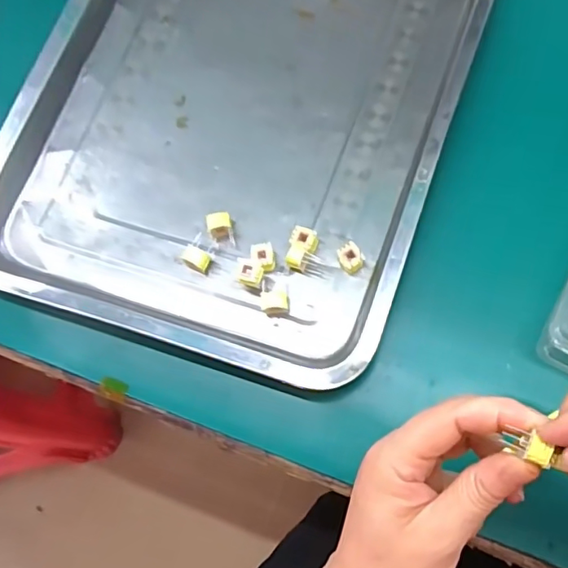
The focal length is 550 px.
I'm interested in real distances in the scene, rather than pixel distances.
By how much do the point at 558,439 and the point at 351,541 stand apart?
107mm

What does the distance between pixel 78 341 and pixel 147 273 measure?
0.204 ft

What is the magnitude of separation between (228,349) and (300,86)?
0.21m

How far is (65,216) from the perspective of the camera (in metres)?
0.42

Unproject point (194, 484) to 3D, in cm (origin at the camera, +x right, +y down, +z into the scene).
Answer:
(-14.4, 33.8, 93.7)

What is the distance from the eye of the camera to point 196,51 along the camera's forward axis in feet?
1.48

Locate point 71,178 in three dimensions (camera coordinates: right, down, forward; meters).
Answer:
(-0.145, -0.073, 0.426)

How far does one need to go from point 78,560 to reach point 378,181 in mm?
921

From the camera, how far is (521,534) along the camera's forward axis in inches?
11.89

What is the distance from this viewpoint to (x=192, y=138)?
1.405 feet

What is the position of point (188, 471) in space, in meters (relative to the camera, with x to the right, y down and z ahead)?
(-0.153, 0.318, 0.944)

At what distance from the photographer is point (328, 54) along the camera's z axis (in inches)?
17.14

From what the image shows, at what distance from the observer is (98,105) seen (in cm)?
44.1

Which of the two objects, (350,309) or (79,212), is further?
(79,212)

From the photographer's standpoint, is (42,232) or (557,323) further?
(42,232)

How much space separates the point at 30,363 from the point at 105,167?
146mm

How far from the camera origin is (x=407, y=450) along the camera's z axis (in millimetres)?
236

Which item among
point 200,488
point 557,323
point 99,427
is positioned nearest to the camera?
point 557,323

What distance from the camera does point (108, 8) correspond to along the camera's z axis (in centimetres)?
45.7

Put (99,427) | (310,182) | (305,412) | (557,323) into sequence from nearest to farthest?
(557,323) < (305,412) < (310,182) < (99,427)

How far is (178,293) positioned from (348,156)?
0.502 feet

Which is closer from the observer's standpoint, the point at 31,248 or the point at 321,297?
the point at 321,297

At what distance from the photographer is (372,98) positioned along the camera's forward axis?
0.41m
